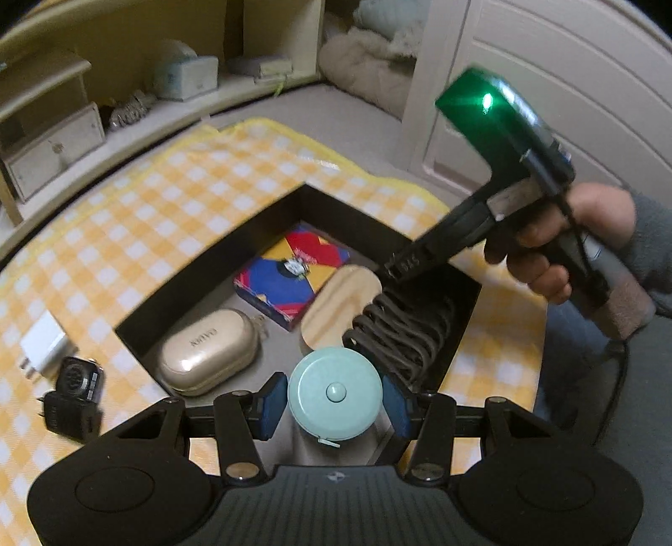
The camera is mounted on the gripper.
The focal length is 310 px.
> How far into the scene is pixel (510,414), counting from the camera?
Approximately 0.085 m.
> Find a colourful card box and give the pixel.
(290,273)
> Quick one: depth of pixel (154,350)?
Approximately 0.201 m.
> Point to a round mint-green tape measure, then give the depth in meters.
(336,378), 0.141 m
